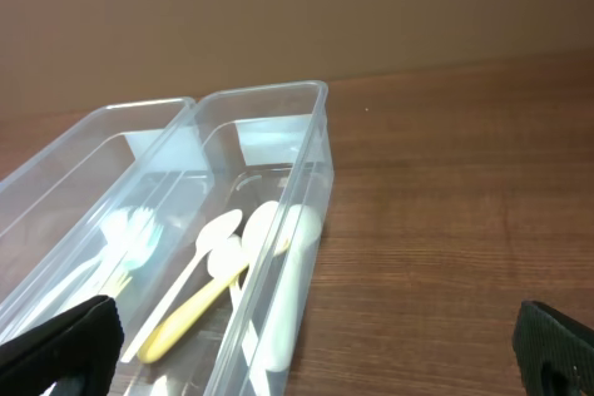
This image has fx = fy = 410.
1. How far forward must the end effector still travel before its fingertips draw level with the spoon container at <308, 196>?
About 20.7 cm.
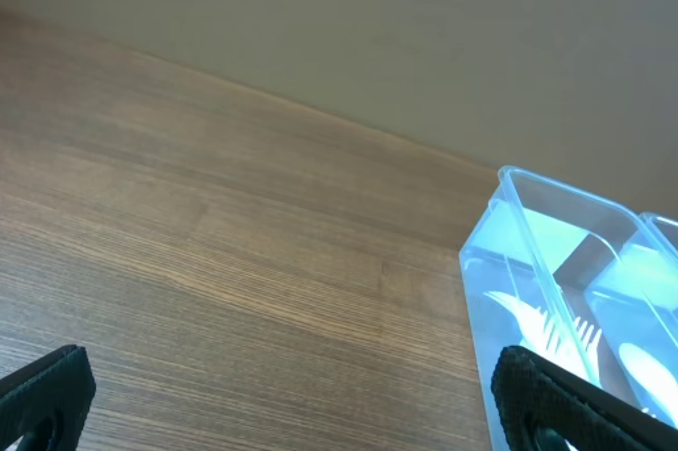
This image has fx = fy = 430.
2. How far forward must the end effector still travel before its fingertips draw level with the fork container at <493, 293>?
About 20.7 cm.
